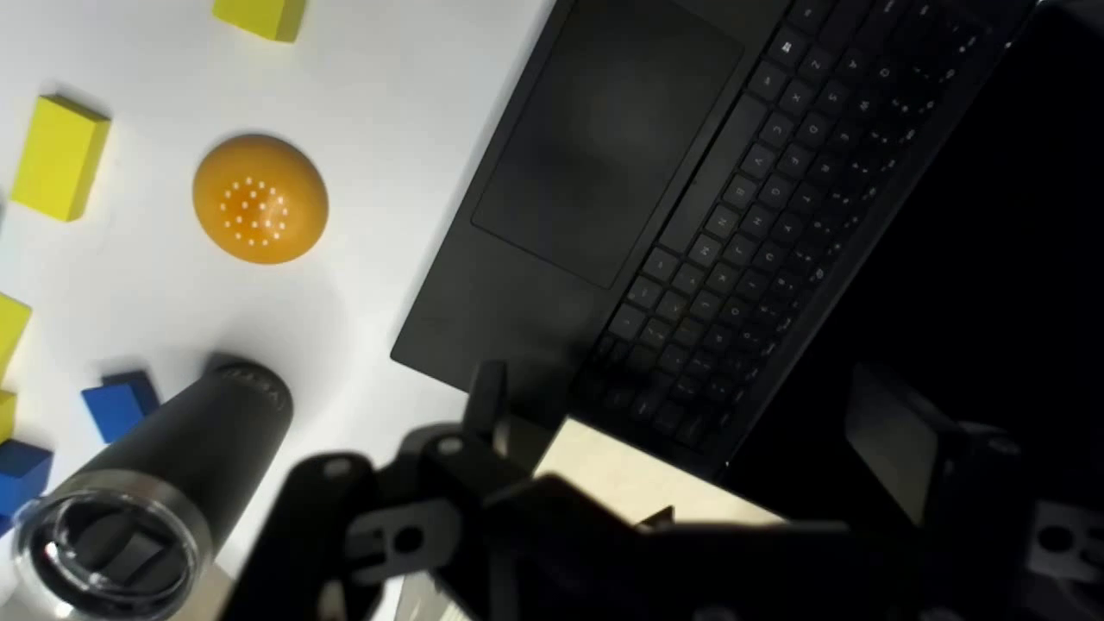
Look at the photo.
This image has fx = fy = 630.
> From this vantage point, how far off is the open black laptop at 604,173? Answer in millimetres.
348 mm
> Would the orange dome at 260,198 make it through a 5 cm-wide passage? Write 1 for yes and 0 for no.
0
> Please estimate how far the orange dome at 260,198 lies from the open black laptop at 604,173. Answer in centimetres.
18.4 cm
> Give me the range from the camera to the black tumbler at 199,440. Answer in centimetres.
29.8 cm
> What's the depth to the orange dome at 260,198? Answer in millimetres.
335 mm
